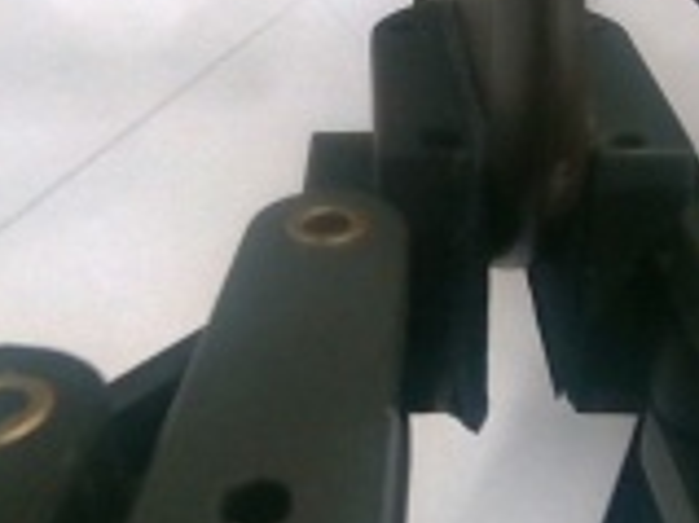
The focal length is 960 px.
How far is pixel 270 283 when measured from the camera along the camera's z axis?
7.3 cm

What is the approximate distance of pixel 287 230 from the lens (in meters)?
0.080

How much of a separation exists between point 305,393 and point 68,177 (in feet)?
0.754

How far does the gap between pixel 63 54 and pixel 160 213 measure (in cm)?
5.8

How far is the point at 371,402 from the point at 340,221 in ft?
0.082

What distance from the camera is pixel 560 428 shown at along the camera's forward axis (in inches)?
13.19

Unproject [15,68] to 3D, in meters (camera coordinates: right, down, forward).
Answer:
(-0.097, -0.057, 0.282)

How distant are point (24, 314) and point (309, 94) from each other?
0.133m

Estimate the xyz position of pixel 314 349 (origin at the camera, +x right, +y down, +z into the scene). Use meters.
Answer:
(-0.002, 0.006, 0.066)

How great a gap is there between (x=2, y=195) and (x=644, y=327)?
0.218m

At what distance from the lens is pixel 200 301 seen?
28.2 centimetres

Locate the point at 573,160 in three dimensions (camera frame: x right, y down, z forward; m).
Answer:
(0.020, -0.009, 0.081)

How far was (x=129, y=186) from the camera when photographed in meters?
0.285

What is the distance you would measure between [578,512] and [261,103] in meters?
0.174

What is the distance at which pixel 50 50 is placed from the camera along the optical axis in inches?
11.46

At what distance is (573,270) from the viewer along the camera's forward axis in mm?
83

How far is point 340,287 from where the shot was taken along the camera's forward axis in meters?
0.072

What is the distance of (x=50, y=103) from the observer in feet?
0.931
